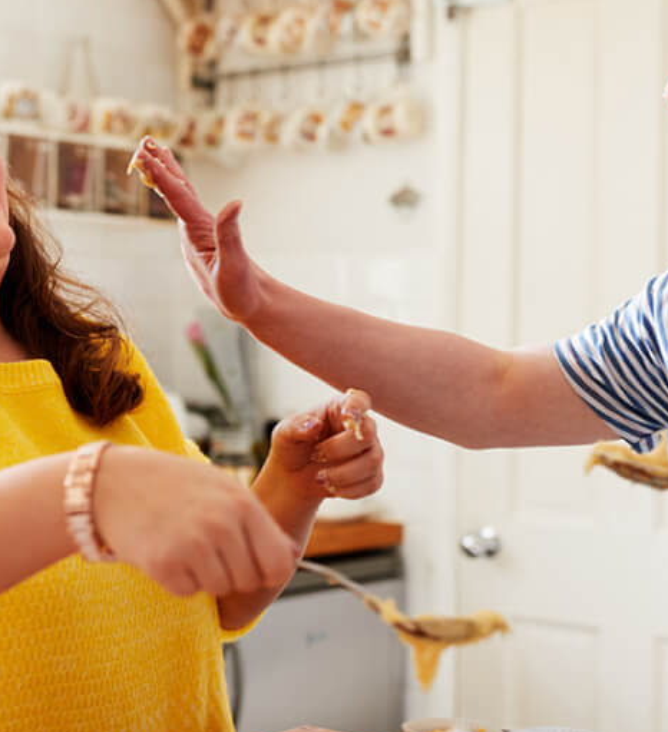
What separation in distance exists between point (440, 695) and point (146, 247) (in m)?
1.46

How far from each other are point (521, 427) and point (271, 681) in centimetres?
159

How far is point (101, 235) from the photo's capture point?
3.48m

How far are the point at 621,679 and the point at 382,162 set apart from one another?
1440 mm

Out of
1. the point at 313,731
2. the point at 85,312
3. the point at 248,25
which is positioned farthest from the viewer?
the point at 248,25

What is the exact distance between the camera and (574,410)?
159cm

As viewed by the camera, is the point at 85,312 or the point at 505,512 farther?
the point at 505,512

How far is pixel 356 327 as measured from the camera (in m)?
1.57

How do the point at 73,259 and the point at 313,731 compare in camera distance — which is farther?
the point at 73,259

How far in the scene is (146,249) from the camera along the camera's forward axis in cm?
362

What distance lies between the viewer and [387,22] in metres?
3.27

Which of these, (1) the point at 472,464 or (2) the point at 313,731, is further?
(1) the point at 472,464

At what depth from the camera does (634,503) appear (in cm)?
293

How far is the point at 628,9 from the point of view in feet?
9.67

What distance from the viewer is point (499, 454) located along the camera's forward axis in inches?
123

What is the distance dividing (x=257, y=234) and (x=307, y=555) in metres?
1.06

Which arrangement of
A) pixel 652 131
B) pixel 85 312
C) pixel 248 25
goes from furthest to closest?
1. pixel 248 25
2. pixel 652 131
3. pixel 85 312

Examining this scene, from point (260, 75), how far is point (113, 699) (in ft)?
8.64

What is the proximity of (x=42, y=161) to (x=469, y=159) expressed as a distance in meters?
1.08

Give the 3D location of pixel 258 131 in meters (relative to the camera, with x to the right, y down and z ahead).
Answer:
(-0.20, -0.64, 3.52)

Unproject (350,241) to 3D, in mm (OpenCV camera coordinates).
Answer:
(44, -334, 3458)

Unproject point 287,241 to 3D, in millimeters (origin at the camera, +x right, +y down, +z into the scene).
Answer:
(-129, -345, 3574)

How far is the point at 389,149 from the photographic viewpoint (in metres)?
3.38
